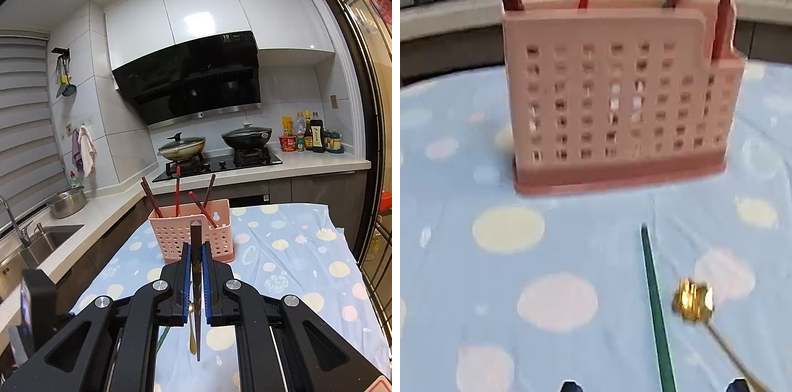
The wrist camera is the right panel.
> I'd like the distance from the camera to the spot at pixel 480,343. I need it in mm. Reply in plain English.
In this image, the depth of the spot at pixel 480,343 is roughly 239 mm.
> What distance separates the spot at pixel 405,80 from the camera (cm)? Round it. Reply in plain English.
From the lens, the spot at pixel 405,80 is about 80 cm away.
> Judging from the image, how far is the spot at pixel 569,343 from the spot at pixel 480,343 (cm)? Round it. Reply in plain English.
Between the spot at pixel 569,343 and the spot at pixel 480,343, the distance is 5 cm.
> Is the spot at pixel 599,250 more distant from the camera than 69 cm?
No.
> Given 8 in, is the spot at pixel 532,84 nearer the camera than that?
No.
